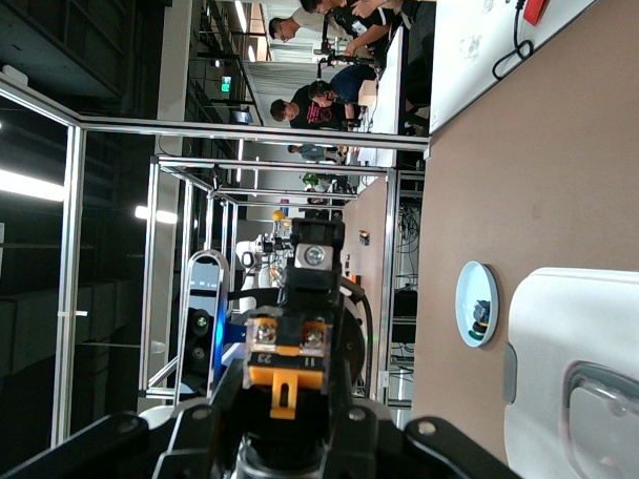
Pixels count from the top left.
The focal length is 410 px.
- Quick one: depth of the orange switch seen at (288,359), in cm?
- About 13.1 centimetres from the camera.
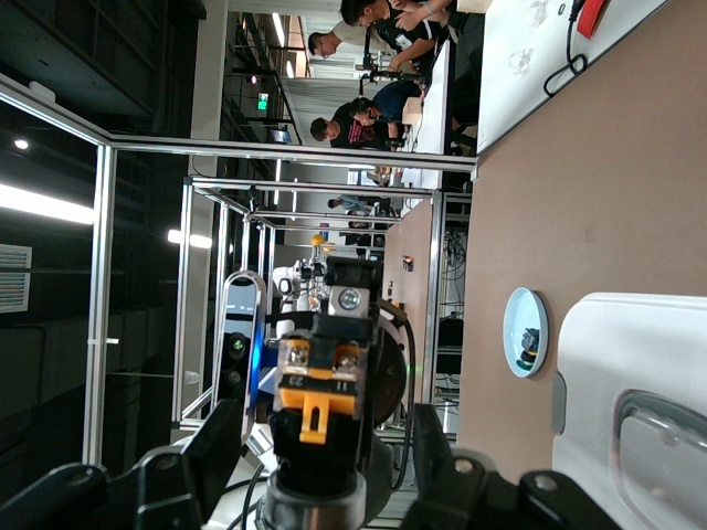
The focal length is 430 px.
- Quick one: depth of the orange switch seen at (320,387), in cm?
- About 19.3 centimetres from the camera.
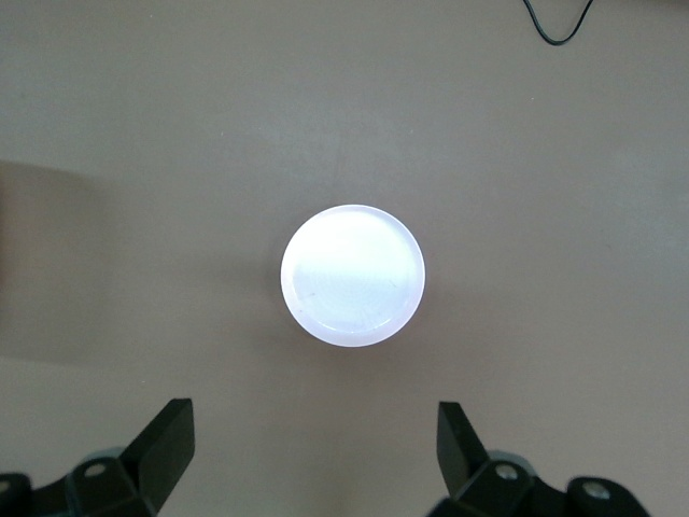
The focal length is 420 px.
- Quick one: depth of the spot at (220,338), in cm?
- About 56.1 centimetres from the camera.
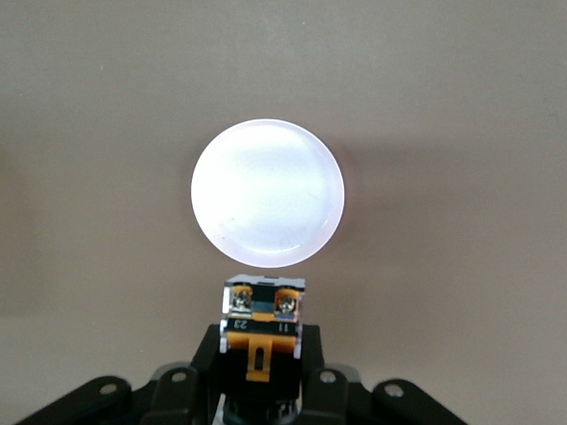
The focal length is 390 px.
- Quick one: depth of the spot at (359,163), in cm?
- About 46.5 centimetres from the camera.
